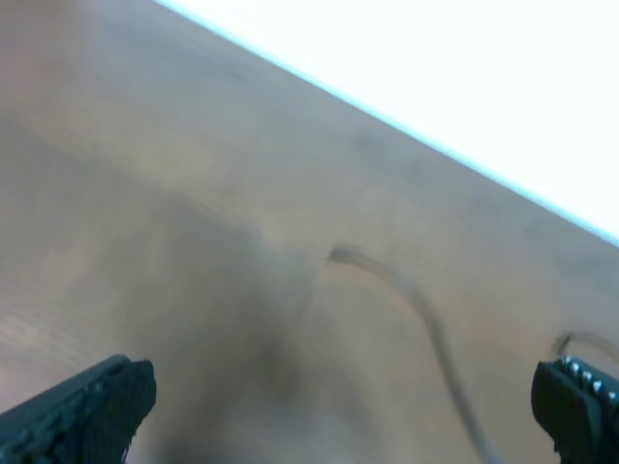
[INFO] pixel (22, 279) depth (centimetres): 32.4
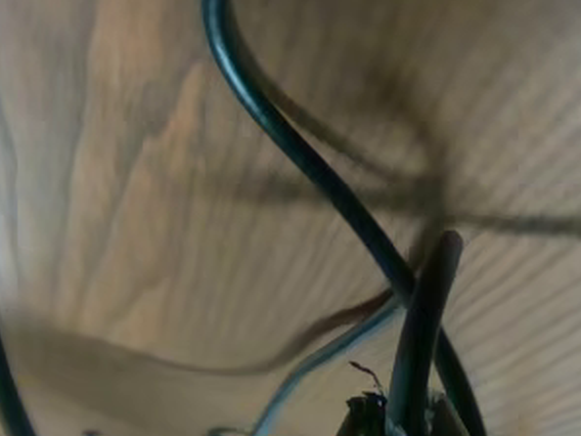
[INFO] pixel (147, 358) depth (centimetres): 28.3
